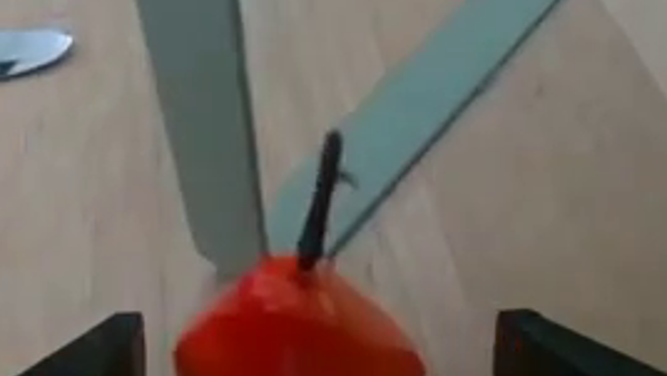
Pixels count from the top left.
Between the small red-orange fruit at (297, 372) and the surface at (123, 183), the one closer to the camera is the small red-orange fruit at (297, 372).
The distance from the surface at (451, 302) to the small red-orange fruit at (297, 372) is 4.4cm.
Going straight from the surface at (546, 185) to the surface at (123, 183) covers 7.4cm.
